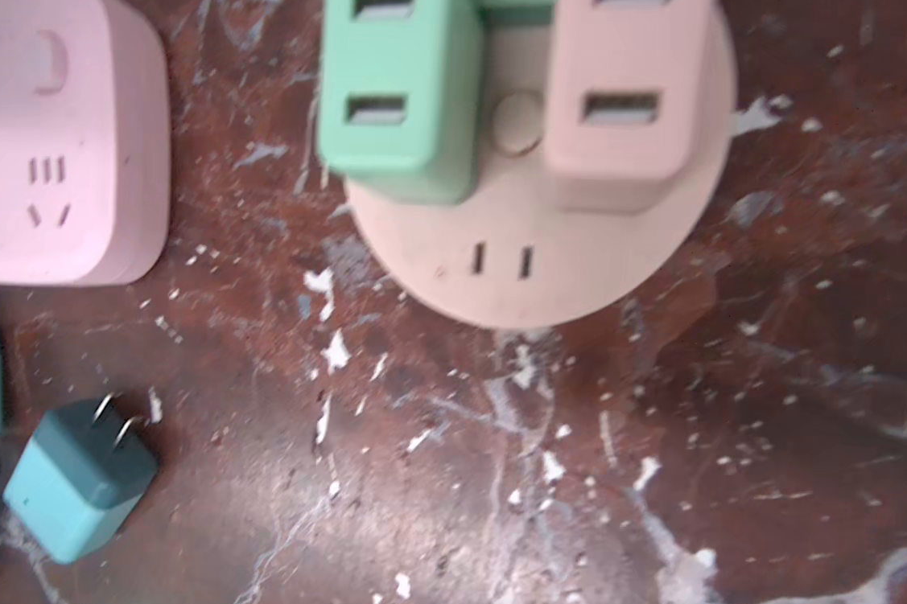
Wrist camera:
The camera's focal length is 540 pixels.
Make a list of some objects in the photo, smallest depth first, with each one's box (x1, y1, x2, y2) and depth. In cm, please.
1. round pink power strip: [346, 9, 736, 329]; 14.7 cm
2. blue charger: [3, 396, 158, 563]; 20.0 cm

